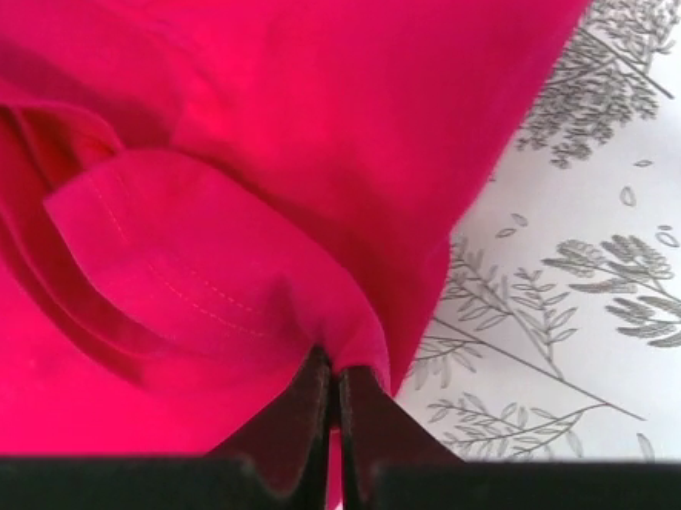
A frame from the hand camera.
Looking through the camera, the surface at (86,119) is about 18.0cm away.
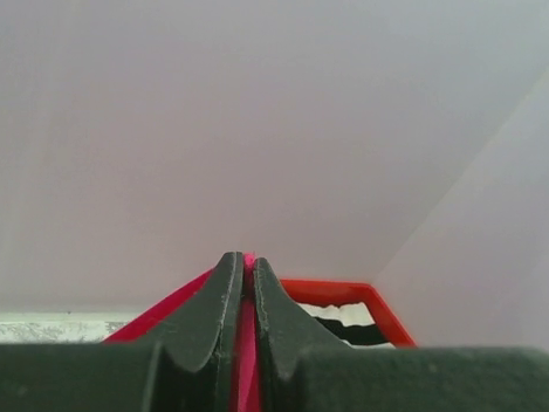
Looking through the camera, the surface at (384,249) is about 108.8cm away.
